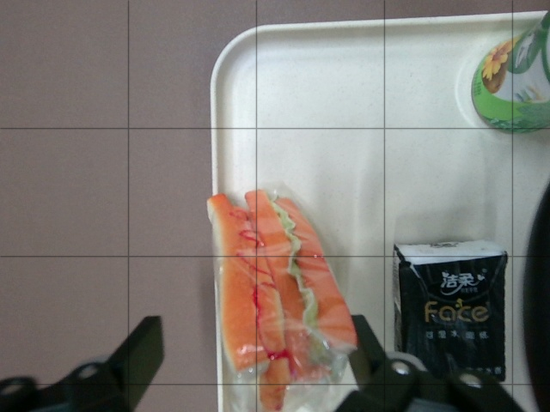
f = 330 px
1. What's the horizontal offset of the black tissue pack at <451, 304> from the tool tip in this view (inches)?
right: 3.9 in
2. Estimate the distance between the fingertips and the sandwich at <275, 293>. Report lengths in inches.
1.7 in
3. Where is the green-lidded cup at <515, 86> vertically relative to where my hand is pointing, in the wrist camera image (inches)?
up: 4.2 in
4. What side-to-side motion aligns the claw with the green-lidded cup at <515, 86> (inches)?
right: 4.5 in
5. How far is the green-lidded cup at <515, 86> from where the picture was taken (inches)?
5.7 in
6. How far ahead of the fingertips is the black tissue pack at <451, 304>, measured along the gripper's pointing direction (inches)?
0.6 in
